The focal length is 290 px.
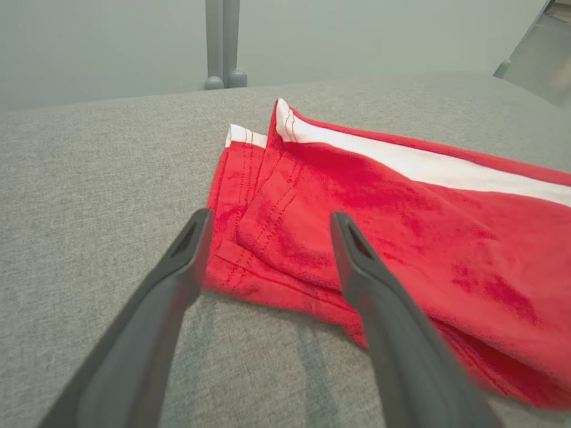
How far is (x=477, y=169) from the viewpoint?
0.698ft

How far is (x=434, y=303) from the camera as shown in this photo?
0.442ft

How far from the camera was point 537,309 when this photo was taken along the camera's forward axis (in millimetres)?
133

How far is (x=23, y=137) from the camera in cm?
19.3

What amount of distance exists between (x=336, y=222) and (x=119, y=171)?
0.15 metres

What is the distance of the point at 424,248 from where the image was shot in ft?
0.53

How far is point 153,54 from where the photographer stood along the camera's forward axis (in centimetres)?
46.7

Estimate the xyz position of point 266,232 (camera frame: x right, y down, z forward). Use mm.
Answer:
(-9, 9, 142)

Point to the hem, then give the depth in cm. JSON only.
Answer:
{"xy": [260, 255], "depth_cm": 13.7}

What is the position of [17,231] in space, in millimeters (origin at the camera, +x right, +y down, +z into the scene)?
(-142, 10, 139)

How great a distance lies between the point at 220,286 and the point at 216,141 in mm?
128

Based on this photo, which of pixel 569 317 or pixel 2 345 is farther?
pixel 569 317

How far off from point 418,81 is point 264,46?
31.5 cm

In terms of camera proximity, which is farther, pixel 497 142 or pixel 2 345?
pixel 497 142

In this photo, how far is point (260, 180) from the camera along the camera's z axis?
7.03 inches

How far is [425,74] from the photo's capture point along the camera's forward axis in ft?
1.38

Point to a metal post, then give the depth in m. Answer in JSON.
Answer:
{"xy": [217, 40], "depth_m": 0.501}

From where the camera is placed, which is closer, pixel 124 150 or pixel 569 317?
pixel 569 317

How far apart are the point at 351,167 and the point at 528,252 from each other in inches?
4.22
